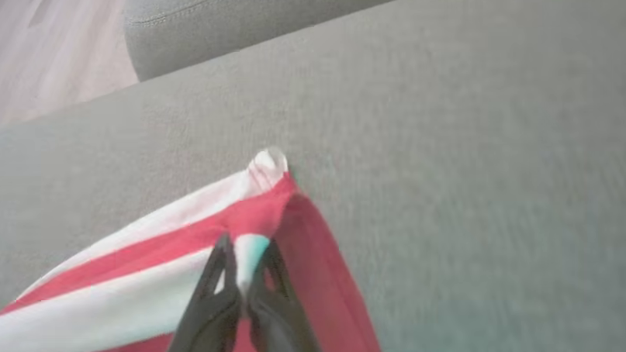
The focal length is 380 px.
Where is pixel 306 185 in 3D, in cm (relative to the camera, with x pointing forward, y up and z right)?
(20.2, -0.5, -0.4)

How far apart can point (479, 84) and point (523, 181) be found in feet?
0.195

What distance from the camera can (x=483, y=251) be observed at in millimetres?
164

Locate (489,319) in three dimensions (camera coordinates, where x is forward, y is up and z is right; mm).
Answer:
(150, -53, 64)

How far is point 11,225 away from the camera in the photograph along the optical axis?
256mm

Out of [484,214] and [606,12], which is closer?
[484,214]

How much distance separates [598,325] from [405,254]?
0.067 meters

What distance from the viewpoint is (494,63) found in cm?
21.9

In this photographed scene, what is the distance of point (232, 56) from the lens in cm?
29.7

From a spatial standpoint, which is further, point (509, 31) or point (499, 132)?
point (509, 31)

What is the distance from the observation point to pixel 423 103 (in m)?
0.214

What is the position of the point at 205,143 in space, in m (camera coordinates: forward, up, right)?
(0.242, 0.021, -0.069)

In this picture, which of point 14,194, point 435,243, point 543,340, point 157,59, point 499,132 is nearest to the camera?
point 543,340

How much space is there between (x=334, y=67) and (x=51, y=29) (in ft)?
5.300

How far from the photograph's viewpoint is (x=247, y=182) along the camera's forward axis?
0.203m

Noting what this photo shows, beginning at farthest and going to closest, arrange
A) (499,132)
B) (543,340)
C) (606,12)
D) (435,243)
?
1. (606,12)
2. (499,132)
3. (435,243)
4. (543,340)

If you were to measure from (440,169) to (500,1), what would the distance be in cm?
12.2

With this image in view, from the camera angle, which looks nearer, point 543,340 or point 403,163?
point 543,340

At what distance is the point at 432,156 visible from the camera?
0.637 ft

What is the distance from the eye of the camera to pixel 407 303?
0.158 metres

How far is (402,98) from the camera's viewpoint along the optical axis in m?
0.220

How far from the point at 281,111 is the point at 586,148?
14.7cm

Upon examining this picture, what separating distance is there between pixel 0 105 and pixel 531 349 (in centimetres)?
163.3
